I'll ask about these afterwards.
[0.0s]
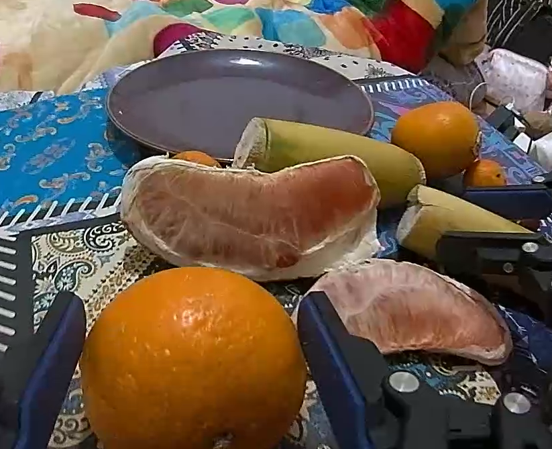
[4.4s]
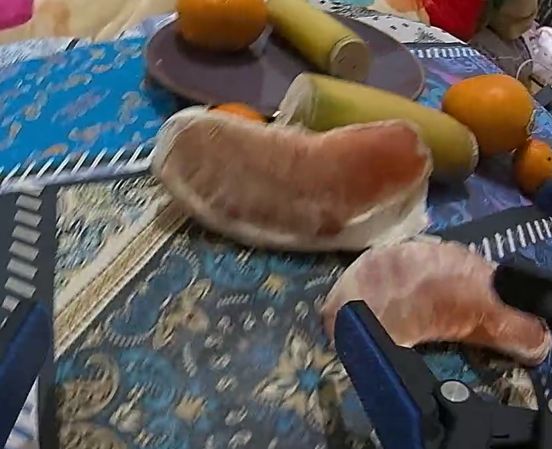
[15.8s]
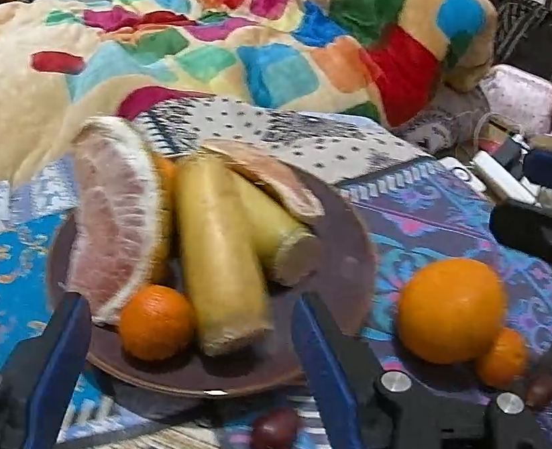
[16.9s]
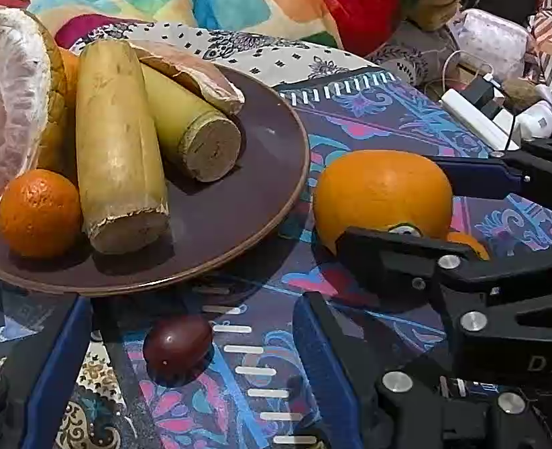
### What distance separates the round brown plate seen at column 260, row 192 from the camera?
around 7.5 inches

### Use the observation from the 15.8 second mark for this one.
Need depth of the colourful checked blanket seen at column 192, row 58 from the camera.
around 21.9 inches

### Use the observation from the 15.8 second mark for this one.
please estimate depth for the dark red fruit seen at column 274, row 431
around 6.5 inches

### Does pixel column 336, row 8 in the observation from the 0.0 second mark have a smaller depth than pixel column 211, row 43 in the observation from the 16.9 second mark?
no

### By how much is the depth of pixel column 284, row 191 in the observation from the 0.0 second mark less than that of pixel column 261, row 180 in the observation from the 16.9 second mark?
1.0 inches

